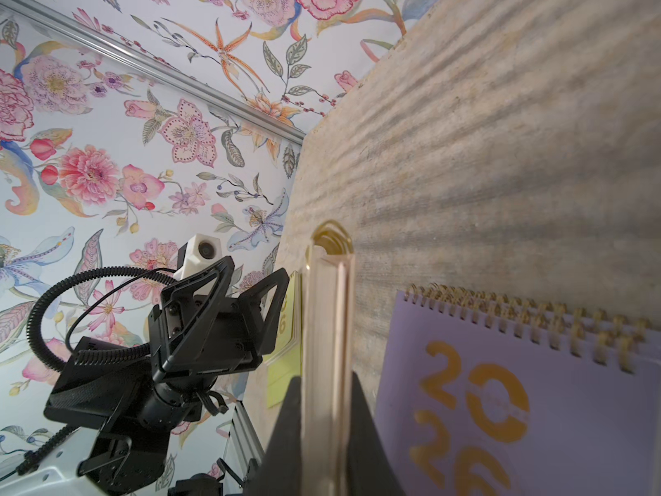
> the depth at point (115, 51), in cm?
I'd say 63 cm.
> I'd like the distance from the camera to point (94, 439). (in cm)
25 cm.
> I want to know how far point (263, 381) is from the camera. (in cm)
Roughly 62 cm from the viewpoint.
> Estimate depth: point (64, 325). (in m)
It's 0.58 m away.
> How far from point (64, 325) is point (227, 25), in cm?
About 70 cm apart.
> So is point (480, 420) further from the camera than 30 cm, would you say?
No
